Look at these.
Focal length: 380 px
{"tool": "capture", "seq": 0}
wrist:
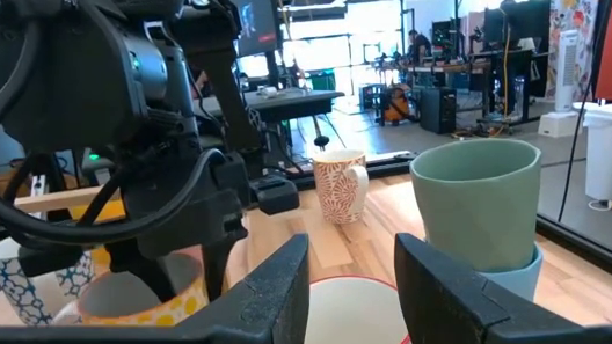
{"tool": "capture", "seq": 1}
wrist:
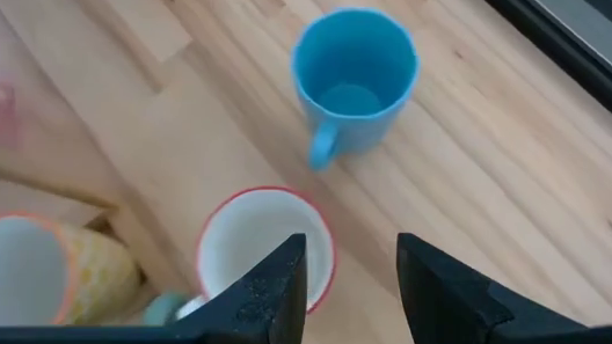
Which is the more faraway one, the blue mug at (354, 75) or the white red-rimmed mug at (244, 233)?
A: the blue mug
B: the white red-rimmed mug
A
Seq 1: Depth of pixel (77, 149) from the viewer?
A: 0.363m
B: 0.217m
A
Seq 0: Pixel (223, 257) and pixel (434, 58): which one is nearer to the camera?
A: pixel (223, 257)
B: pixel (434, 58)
A
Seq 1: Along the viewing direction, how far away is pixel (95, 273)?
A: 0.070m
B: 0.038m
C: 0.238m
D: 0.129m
C
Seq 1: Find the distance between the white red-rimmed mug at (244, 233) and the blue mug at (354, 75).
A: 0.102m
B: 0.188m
B
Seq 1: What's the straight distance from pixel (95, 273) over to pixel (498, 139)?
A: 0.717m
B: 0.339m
B
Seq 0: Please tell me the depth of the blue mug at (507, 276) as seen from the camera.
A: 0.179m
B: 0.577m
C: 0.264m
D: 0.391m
C
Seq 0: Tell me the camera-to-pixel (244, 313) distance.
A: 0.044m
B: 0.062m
B
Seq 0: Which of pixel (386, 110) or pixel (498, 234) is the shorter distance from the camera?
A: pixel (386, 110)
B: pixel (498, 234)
B
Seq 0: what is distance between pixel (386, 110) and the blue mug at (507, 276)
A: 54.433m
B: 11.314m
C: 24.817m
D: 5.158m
D
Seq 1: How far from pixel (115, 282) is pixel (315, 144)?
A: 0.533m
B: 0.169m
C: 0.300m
B
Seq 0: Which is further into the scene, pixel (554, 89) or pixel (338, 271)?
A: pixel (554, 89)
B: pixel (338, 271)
A
